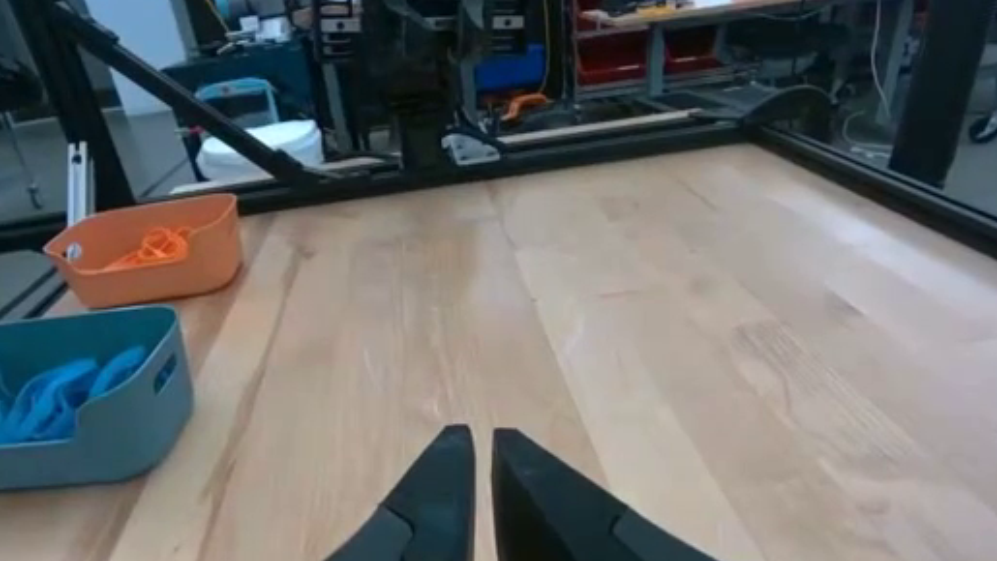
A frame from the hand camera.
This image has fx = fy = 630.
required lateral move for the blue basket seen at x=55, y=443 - left
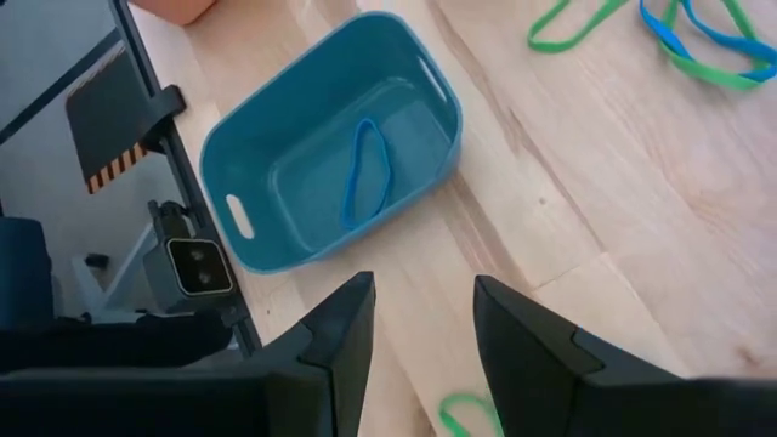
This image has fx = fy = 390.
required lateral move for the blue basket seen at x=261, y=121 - left
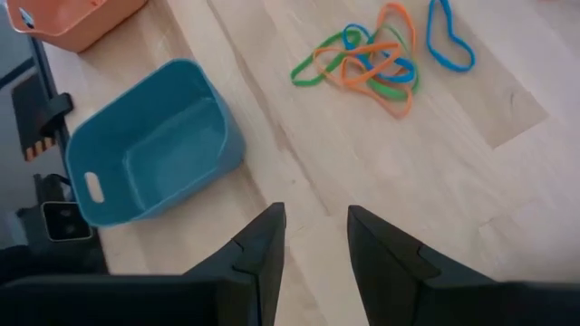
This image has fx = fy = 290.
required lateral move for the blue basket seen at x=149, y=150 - left
